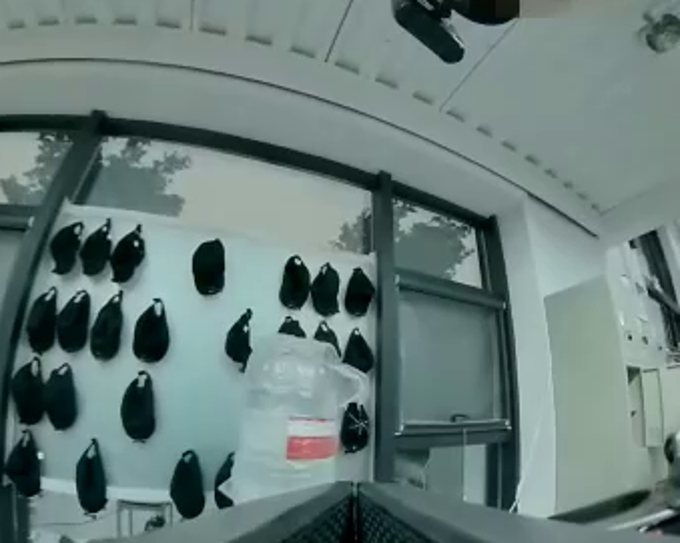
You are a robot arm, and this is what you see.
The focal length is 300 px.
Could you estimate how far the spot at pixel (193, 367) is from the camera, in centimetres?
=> It's roughly 114.3 centimetres from the lens.
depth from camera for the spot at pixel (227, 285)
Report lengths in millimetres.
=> It's roughly 1339 millimetres from the lens.
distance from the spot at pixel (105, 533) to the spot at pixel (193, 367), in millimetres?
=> Approximately 807 millimetres.
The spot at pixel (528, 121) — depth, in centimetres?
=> I'd say 171.1 centimetres.
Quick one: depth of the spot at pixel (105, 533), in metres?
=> Estimated at 0.738 metres.
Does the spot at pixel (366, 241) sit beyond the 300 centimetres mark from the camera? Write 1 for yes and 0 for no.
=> 0
